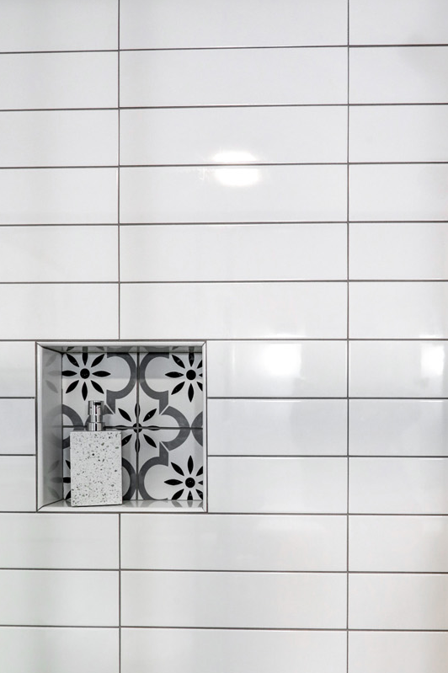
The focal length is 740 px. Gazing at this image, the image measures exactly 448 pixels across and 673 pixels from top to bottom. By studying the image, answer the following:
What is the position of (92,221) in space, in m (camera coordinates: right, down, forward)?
(-0.25, -0.21, 1.49)

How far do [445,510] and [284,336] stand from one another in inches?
17.5

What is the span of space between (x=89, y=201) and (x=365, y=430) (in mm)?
681

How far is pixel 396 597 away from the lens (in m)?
1.32

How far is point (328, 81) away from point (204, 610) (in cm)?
102

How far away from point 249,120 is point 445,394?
24.8 inches

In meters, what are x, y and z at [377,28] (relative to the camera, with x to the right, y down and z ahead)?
(0.29, -0.56, 1.43)

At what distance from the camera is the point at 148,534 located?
4.62ft

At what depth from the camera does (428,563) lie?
1319 millimetres

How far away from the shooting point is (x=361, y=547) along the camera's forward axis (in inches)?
52.8

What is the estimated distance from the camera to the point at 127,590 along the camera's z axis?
1.40 metres

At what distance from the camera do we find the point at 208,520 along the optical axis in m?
1.39

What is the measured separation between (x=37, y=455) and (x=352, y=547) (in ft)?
2.05

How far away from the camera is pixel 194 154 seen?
146 cm

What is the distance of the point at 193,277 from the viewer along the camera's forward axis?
144 centimetres

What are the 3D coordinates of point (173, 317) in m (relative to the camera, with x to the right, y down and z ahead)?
(-0.09, -0.03, 1.44)

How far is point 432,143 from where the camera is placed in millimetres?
1400

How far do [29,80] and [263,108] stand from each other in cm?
45
